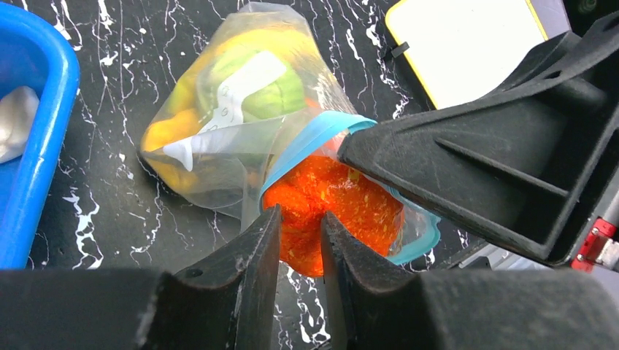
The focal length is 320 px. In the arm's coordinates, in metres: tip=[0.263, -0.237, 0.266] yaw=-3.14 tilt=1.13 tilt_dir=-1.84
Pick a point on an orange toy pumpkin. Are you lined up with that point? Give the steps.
Orange toy pumpkin: at (323, 186)
Going straight down, the gripper lands at: (299, 217)
Offset right in the picture ~ 0.004 m
Offset up in the picture ~ 0.014 m
Picture right, in the arm's axes = (cos(yaw), sin(yaw)) = (cos(-3.14), sin(-3.14)) = (-1.000, -0.002)
Picture up, in the arm's axes = (-sin(yaw), cos(yaw)) = (0.002, -1.000)
Move = offset right * picture right + offset up * picture up = 0.004 * (-1.000, -0.002) + 0.014 * (0.002, -1.000) = (-0.004, -0.014) m
New position = tip + move = (0.263, -0.237) + (-0.004, -0.014) = (0.259, -0.251) m
Length of the move = sqrt((-0.004)**2 + (-0.014)**2) = 0.015 m
Lined up (within 0.02 m)? 0.015 < 0.02, so yes
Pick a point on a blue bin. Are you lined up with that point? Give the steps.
Blue bin: at (39, 65)
Going straight down, the gripper lands at: (299, 217)
Offset right in the picture ~ -0.145 m
Offset up in the picture ~ 0.120 m
Picture right, in the arm's axes = (cos(yaw), sin(yaw)) = (cos(-3.14), sin(-3.14)) = (-1.000, -0.002)
Picture up, in the arm's axes = (-sin(yaw), cos(yaw)) = (0.002, -1.000)
Move = offset right * picture right + offset up * picture up = -0.145 * (-1.000, -0.002) + 0.120 * (0.002, -1.000) = (0.145, -0.120) m
New position = tip + move = (0.263, -0.237) + (0.145, -0.120) = (0.408, -0.357) m
Length of the move = sqrt(0.145**2 + (-0.120)**2) = 0.188 m
Lined up (within 0.02 m)? 0.188 >= 0.02, so no
